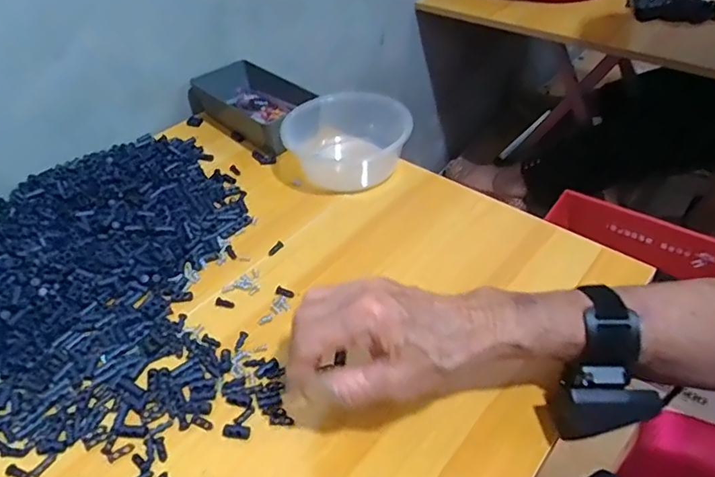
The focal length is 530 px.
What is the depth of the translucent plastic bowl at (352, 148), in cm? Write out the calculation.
Endpoints: (279, 131), (412, 131)
Real size ≈ 15.7 cm
Apparent size = 412 - 279 = 133 px
Depth = focal length · real size / apparent size = 530 · 15.7 / 133 = 62.6 cm
